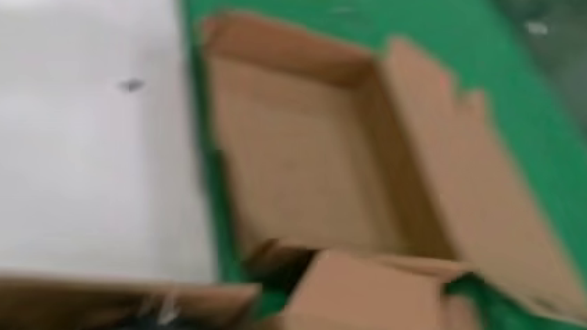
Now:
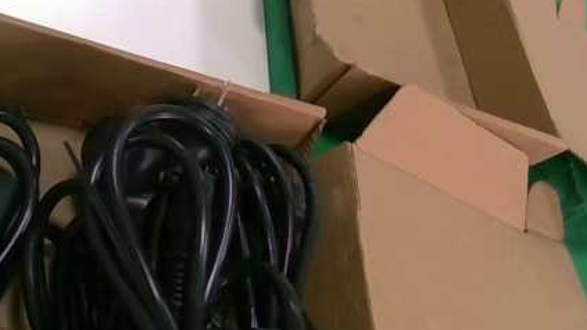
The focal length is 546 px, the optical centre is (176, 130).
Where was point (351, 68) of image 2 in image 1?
[278, 241]
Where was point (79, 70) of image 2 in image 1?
[50, 296]
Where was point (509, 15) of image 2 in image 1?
[414, 145]
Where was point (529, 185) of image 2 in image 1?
[443, 302]
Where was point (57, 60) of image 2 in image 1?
[31, 293]
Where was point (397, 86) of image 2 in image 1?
[316, 251]
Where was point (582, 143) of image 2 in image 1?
[484, 257]
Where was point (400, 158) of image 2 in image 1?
[326, 312]
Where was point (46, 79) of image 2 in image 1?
[23, 306]
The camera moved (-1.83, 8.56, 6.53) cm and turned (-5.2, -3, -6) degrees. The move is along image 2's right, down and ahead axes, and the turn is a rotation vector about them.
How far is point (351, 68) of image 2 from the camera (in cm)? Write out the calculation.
Match in image 1: (278, 241)
Lens distortion: small
Without the rotation = (278, 241) rotated by (5.2, 3, 6) degrees = (297, 203)
Disparity in y = 203 − 68 = 135 px
Pixels from centre = 203 − 130 = 73 px
Depth = (focal length × move down − pixels from centre × move ahead) ÷ disparity = (546 × 8.56 − 73 × 6.53) ÷ 135 = (4673.76 − 476.69) ÷ 135 = 4197.07 ÷ 135 = 31.1 cm
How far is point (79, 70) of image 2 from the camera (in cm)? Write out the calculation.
Match in image 1: (50, 296)
Lens distortion: small
Without the rotation = (50, 296) rotated by (5.2, 3, 6) degrees = (69, 230)
Disparity in y = 230 − 70 = 160 px
Pixels from centre = 230 − 130 = 100 px
Depth = (focal length × move down − pixels from centre × move ahead) ÷ disparity = (546 × 8.56 − 100 × 6.53) ÷ 160 = (4673.76 − 653) ÷ 160 = 4020.76 ÷ 160 = 25.1 cm
